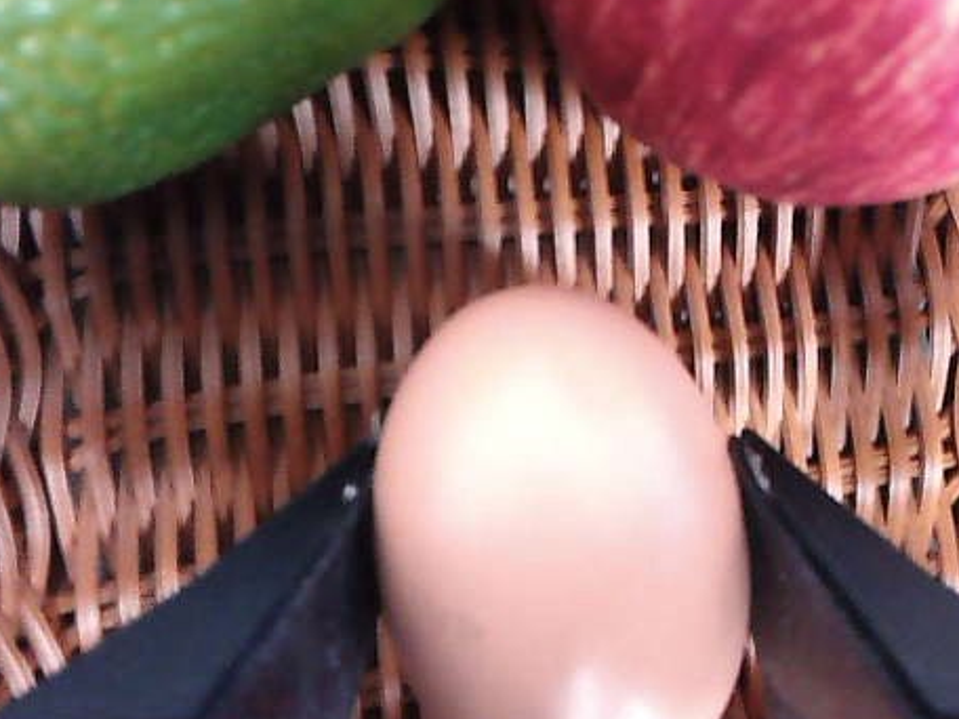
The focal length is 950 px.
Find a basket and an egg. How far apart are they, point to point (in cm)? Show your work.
Basket: at (114, 381), depth ≈ 13.0 cm
Egg: at (558, 520), depth ≈ 9.2 cm
Offset in the image plane ≈ 6.1 cm
Depth offset = 13.0 − 9.2 = 3.8 cm
Distance = √(offset in the image plane² + depth offset²) = √(6.1² + 3.8²) = 7.2 cm
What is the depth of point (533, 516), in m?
0.092
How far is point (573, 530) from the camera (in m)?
0.092
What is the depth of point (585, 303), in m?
0.109
